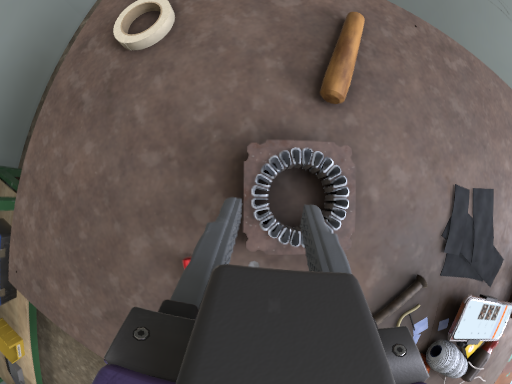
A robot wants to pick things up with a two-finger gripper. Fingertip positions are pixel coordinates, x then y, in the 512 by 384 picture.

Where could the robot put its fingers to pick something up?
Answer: [[325, 48], [361, 63]]

